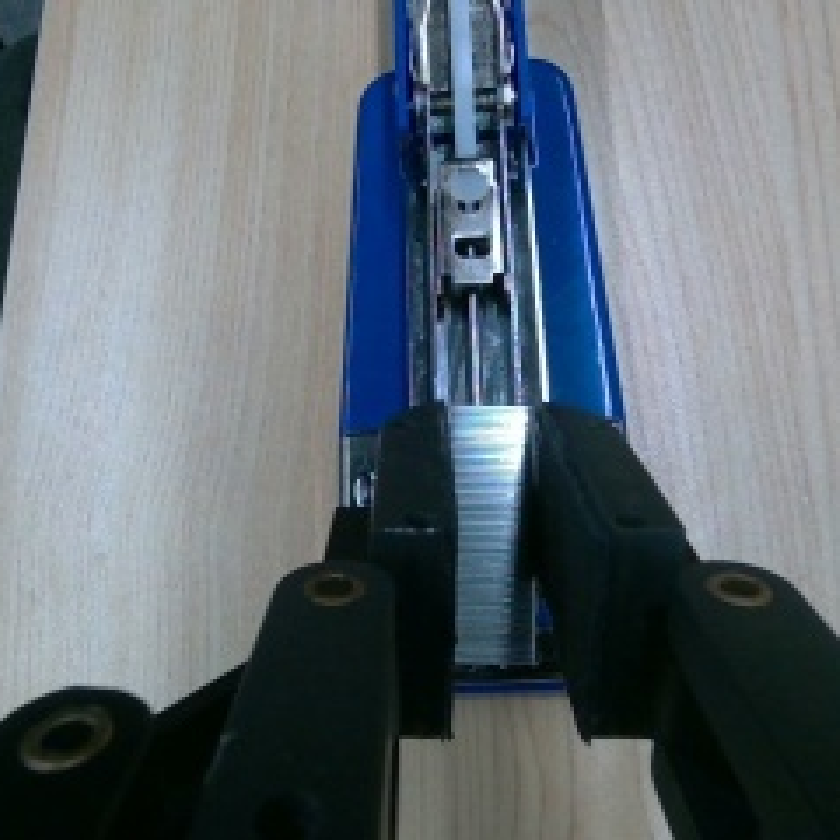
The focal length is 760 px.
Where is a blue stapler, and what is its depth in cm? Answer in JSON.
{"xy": [477, 323], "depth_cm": 13.8}
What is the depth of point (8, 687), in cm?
15.8
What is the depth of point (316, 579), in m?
0.072
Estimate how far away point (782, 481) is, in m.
0.153
